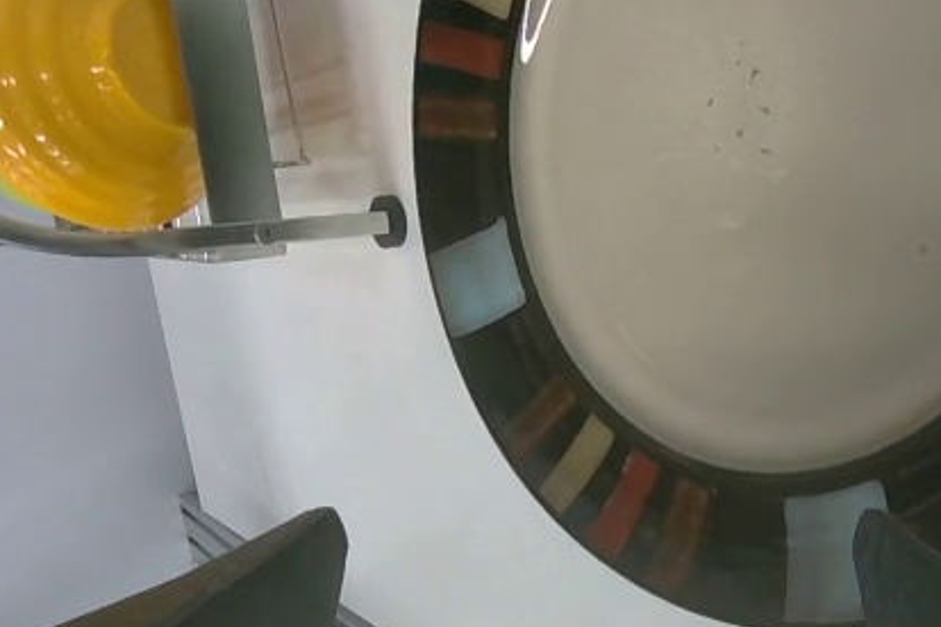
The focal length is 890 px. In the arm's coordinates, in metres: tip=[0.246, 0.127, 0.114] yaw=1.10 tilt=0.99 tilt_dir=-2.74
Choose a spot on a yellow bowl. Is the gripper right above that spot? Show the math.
Yellow bowl: at (64, 64)
Going straight down, the gripper lands at: (829, 446)
Error right in the image ≈ -0.292 m
Error up in the image ≈ 0.090 m
Image right, in the arm's axes = (cos(yaw), sin(yaw)) = (cos(1.10), sin(1.10)) = (0.454, 0.891)
Image up, in the arm's axes = (-sin(yaw), cos(yaw)) = (-0.891, 0.454)
Move = error right · image right + error up · image up = -0.292 · (0.454, 0.891) + 0.090 · (-0.891, 0.454) = (-0.213, -0.219) m
Target = tip + move = (0.246, 0.127) + (-0.213, -0.219) = (0.033, -0.092) m
Distance to move = √((-0.213)² + (-0.219)²) = 0.305 m
Lined up (within 0.02 m)? 0.305 ≥ 0.02, so no
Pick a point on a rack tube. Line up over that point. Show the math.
Rack tube: at (210, 53)
Going straight down, the gripper lands at: (829, 446)
Error right in the image ≈ -0.288 m
Error up in the image ≈ 0.097 m
Image right, in the arm's axes = (cos(yaw), sin(yaw)) = (cos(1.10), sin(1.10)) = (0.454, 0.891)
Image up, in the arm's axes = (-sin(yaw), cos(yaw)) = (-0.891, 0.454)
Move = error right · image right + error up · image up = -0.288 · (0.454, 0.891) + 0.097 · (-0.891, 0.454) = (-0.217, -0.213) m
Target = tip + move = (0.246, 0.127) + (-0.217, -0.213) = (0.029, -0.086) m
Distance to move = √((-0.217)² + (-0.213)²) = 0.304 m
Lined up to begin with (within 0.02 m)? 0.304 ≥ 0.02, so no
